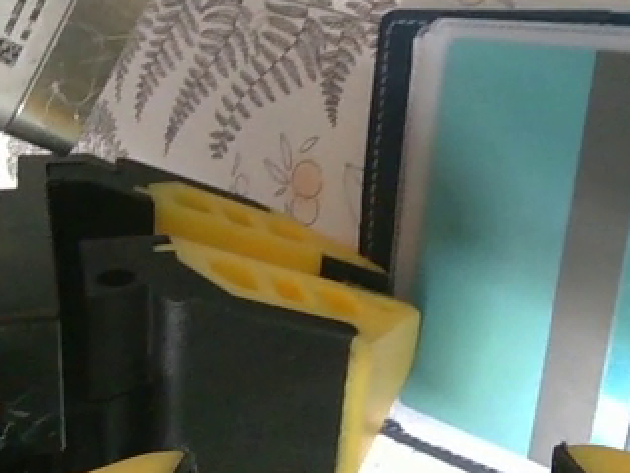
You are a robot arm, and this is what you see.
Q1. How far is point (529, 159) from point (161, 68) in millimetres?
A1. Approximately 134 mm.

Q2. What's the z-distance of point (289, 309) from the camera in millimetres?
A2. It's roughly 145 mm from the lens.

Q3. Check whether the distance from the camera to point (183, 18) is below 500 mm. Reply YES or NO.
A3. YES

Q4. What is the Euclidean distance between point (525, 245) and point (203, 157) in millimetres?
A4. It comes to 112 mm.

